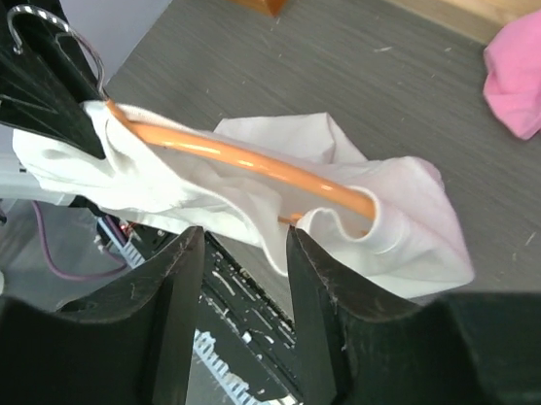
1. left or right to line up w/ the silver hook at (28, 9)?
left
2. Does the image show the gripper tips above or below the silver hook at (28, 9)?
below
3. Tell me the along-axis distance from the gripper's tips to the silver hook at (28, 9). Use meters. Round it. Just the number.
0.12
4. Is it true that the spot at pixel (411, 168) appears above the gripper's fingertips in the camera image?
yes
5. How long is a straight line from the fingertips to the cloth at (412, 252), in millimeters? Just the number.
135
